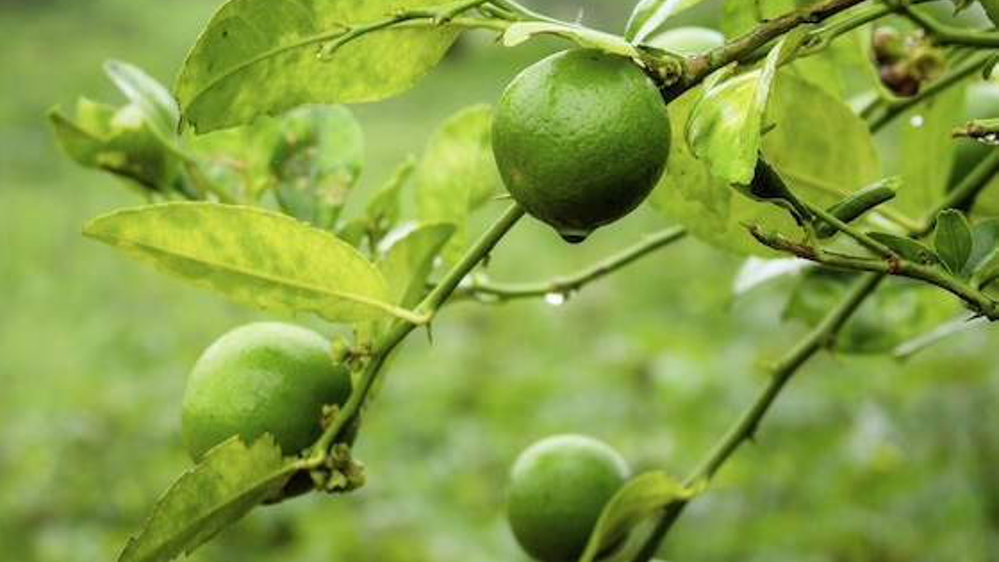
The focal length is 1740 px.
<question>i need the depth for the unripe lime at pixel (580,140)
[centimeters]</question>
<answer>~40.5 cm.</answer>
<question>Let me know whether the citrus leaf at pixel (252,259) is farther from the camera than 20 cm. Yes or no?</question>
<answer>Yes.</answer>
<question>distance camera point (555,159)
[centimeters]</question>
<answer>~40.8 cm.</answer>
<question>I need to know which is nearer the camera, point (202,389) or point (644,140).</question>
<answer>Point (644,140).</answer>
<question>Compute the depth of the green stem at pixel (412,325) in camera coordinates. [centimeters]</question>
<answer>~46.0 cm.</answer>
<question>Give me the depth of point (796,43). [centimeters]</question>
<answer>~39.5 cm.</answer>
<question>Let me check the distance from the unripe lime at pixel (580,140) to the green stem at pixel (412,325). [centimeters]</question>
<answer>~8.3 cm.</answer>
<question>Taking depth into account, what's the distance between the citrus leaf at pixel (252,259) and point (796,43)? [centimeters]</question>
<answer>~14.8 cm.</answer>
